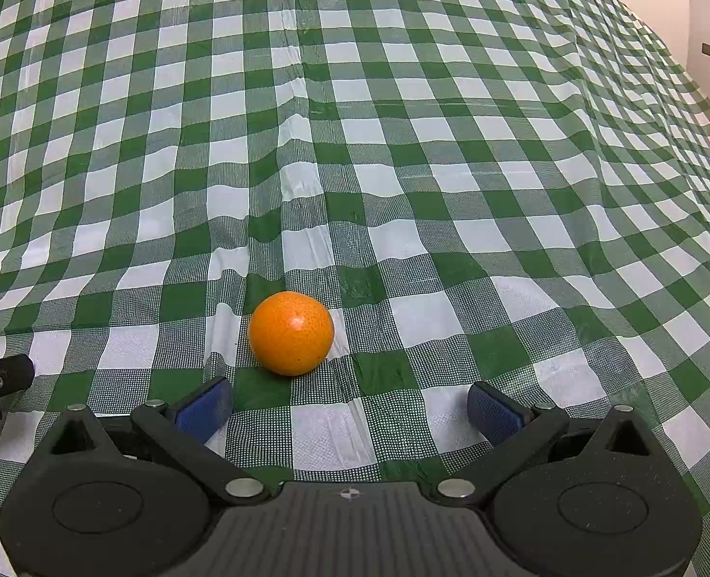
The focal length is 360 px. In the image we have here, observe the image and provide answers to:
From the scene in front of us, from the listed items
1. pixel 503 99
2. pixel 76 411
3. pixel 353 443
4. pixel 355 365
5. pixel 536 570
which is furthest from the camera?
pixel 503 99

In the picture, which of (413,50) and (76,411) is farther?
(413,50)

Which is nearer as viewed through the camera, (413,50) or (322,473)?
(322,473)

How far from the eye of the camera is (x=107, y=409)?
129 millimetres

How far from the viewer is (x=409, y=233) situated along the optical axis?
9.12 inches

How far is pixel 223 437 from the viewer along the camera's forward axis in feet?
0.414

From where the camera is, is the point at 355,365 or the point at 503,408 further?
the point at 355,365

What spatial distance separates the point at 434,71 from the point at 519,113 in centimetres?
9.4

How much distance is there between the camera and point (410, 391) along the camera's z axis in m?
0.149

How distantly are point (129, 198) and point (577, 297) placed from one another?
33.3 cm

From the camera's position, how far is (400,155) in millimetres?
274

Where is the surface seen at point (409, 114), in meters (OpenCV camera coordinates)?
(0.048, -0.156, 0.291)

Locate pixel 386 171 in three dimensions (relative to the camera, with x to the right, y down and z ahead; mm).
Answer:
(25, -90, 266)

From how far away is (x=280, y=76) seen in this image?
29.2 centimetres

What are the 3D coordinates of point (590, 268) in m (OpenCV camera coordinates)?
(0.169, -0.016, 0.217)

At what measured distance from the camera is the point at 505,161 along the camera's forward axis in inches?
10.70

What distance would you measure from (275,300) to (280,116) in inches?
7.89

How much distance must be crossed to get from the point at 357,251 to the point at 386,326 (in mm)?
60

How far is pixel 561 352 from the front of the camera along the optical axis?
0.155 metres

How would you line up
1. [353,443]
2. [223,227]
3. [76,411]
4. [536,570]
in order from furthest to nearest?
1. [223,227]
2. [353,443]
3. [76,411]
4. [536,570]

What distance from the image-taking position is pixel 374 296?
196mm

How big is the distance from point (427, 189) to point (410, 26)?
0.225m

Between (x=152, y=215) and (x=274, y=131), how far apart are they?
0.400 feet
